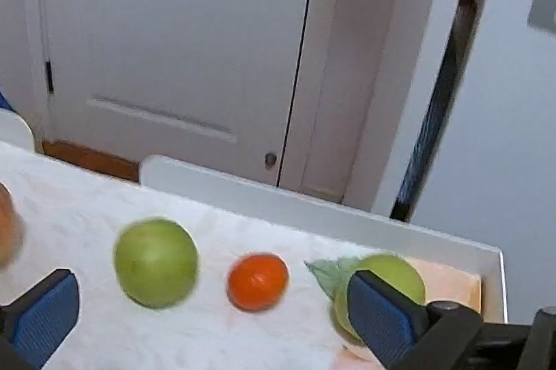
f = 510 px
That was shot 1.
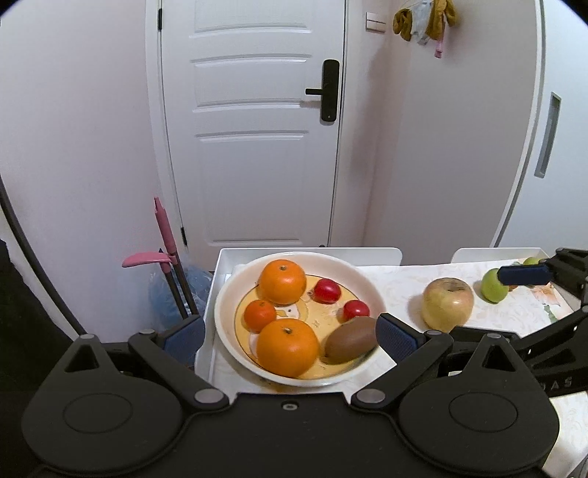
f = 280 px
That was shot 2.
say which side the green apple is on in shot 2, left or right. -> right
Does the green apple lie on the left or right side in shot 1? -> left
